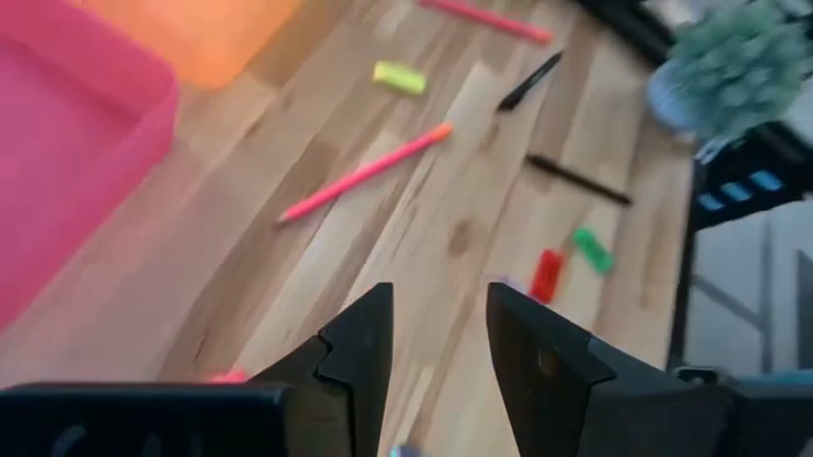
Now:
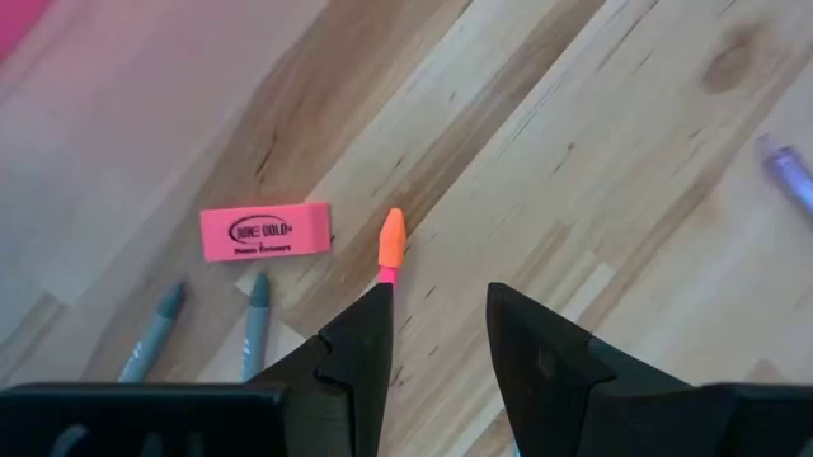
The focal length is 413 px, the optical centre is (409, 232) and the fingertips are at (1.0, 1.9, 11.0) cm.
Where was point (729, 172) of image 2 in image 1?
[478, 297]
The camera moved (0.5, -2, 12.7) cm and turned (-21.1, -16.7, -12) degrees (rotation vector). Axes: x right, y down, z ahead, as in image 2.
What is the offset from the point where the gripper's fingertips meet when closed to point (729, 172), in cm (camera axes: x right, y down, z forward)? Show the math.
Match in image 1: (478, 297)
Lens distortion: small
With the camera's turn undone = (478, 297) rotated by (21.1, 16.7, 12) degrees = (613, 170)
Disparity in x = 613 - 729 = -116 px
Pixels from centre = 613 - 409 = 204 px
Depth = (focal length * move right - pixels from centre * move ahead) / disparity = (413 * 0.5 - 204 * 12.7) / (-116) = (206.5 - 2590.8) / (-116) = -2384.3 / (-116) = 20.6 cm
Right of the camera ~ 16.2 cm
Down from the camera ~ -3.1 cm
From the fingertips = (right, down, depth) - fingertips = (16.2, -3.1, 20.6) - (1.0, 1.9, 11.0) = (15.2, -5.0, 9.6) cm
Would the fingertips close on that exact spot? no
